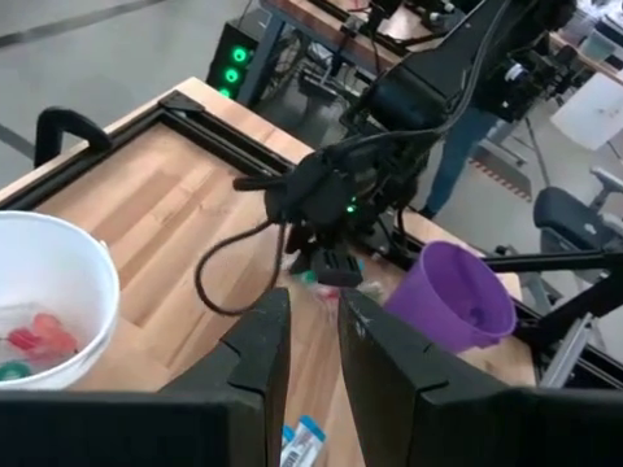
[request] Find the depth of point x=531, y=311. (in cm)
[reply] 75.4 cm
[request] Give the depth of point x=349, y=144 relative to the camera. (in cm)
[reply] 38.1 cm
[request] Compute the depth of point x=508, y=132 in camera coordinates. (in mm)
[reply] 4006 mm
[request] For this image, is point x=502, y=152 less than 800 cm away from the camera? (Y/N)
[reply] Y
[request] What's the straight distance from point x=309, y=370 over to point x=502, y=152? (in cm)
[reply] 393.6 cm
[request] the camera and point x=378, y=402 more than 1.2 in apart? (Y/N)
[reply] Y
